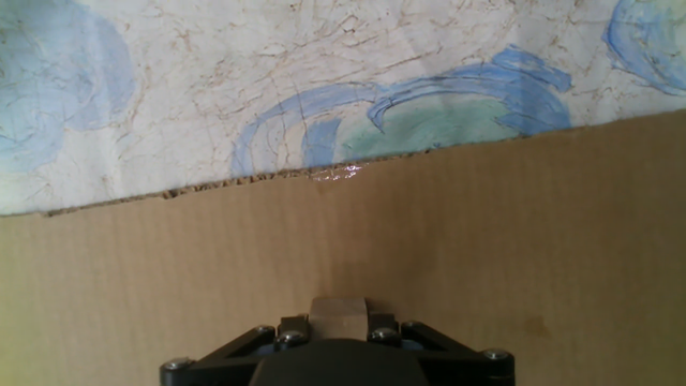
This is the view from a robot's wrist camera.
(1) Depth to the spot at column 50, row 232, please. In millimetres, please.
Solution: 295 mm.
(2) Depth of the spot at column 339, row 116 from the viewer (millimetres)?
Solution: 289 mm.
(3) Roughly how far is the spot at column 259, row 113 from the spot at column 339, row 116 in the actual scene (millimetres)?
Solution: 48 mm.
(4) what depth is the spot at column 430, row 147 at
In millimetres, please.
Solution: 291 mm.
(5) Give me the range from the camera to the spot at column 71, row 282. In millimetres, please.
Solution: 297 mm.
